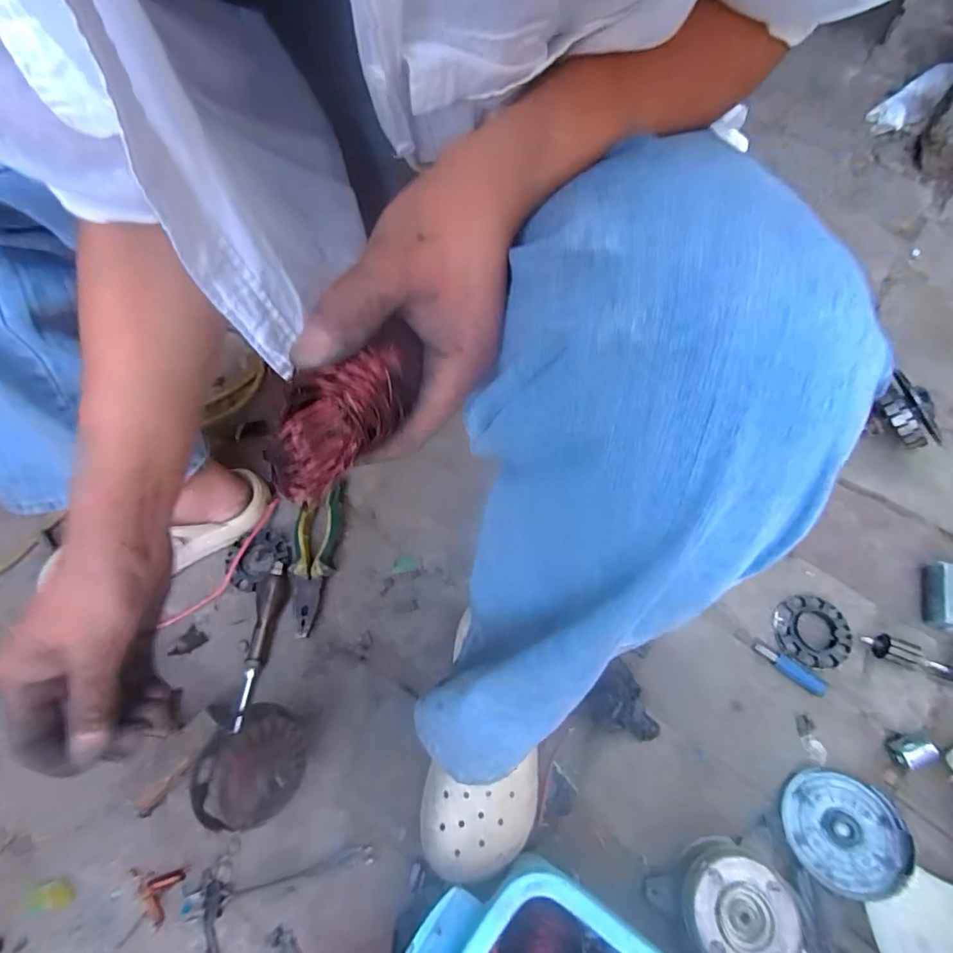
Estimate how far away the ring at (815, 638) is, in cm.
55.3
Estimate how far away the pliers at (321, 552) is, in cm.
60.8
